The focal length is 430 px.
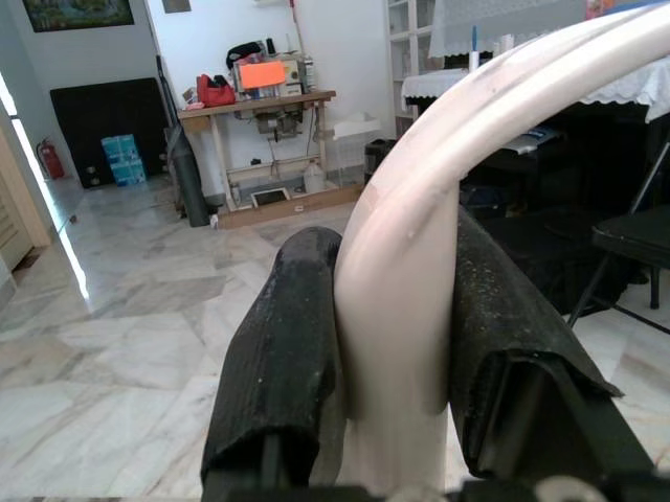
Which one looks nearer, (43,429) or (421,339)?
(421,339)

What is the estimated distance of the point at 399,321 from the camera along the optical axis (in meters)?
0.066

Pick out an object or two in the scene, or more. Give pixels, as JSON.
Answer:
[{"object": "sewing-machine desk", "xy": [257, 105]}]

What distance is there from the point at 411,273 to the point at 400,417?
2.9 centimetres

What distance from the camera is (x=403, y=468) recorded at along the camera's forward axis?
8.0 cm

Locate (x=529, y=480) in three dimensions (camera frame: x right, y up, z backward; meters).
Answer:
(0.042, -0.052, -0.092)

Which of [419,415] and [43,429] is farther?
[43,429]

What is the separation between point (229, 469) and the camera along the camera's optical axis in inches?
3.41

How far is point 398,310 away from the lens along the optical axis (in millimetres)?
65

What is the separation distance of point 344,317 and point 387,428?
2.4 cm

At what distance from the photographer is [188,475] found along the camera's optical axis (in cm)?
97.2

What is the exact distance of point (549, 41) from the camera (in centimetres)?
8.5

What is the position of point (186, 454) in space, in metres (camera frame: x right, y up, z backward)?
(-0.359, -0.512, -1.022)

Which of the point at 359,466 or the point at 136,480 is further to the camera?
the point at 136,480

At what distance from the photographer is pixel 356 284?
0.066 meters

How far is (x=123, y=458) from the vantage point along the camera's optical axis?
1031 millimetres

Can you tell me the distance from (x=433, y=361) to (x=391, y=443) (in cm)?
2.0

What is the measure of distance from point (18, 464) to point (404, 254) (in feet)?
4.536
